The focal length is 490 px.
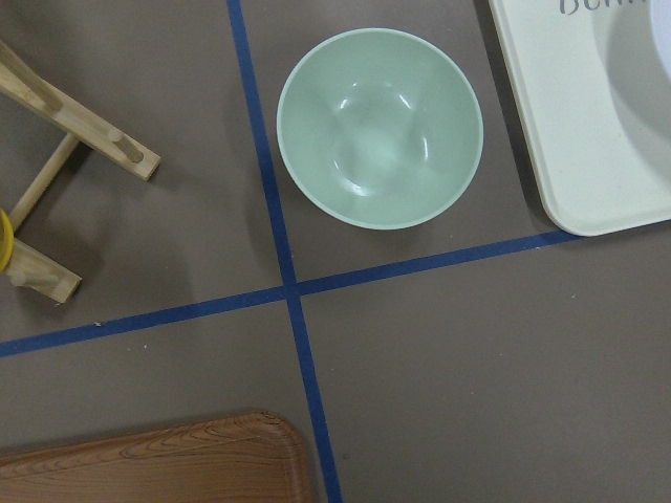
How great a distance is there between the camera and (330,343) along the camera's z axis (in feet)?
1.155

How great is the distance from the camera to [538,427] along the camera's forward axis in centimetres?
35.7

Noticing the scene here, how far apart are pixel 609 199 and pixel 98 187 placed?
0.383m

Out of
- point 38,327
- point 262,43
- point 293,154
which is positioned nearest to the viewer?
point 293,154

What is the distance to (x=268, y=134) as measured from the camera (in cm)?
36.1

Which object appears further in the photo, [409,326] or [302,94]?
[409,326]

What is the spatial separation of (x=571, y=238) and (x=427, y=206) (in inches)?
5.32

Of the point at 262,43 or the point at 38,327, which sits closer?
the point at 38,327

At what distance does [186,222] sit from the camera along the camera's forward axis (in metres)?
0.352

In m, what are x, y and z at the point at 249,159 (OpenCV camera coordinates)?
(-0.064, -0.069, 0.359)

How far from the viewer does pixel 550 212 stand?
36.0cm

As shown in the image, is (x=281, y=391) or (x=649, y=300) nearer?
(x=281, y=391)

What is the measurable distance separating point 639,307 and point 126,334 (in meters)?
0.381

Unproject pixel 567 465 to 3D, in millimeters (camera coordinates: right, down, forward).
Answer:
(170, 155, 354)

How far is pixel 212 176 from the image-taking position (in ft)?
1.168

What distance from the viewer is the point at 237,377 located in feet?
1.130

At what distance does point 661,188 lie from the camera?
381mm

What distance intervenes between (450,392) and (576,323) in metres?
0.110

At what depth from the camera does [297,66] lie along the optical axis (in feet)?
1.016

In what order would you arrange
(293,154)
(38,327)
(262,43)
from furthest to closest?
(262,43), (38,327), (293,154)

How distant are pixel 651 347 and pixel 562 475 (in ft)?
0.389

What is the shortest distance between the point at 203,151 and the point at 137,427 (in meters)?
0.200

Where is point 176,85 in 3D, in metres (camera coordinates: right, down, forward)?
(-0.118, -0.125, 0.360)
